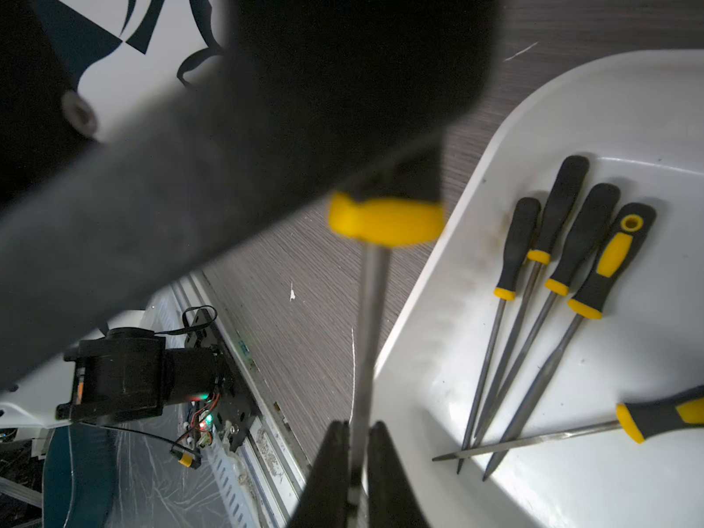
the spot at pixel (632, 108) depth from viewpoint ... 0.136 meters
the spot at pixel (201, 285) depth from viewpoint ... 0.509 meters
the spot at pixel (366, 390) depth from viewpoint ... 0.090 meters
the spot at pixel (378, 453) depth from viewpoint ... 0.076 meters
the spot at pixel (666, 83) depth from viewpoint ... 0.118 meters
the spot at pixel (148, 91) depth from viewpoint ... 0.487 meters
